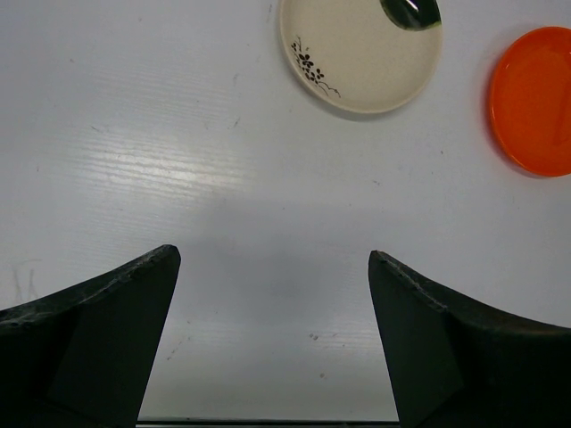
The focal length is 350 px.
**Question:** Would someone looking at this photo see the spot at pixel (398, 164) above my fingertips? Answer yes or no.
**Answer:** Yes.

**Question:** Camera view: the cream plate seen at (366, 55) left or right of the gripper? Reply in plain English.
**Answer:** Measured against the claw, the cream plate seen at (366, 55) lies right.

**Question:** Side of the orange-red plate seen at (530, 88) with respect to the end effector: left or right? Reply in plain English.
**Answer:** In the photo, the orange-red plate seen at (530, 88) is found to the right of the gripper.

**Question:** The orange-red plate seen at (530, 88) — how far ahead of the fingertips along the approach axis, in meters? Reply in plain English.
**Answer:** Projected onto the approach axis, the distance from the fingertips to the orange-red plate seen at (530, 88) comes to 0.253 m.

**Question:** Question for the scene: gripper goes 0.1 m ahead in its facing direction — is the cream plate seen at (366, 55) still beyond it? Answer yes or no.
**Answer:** Yes.

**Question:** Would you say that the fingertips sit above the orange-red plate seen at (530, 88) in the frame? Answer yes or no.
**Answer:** No.

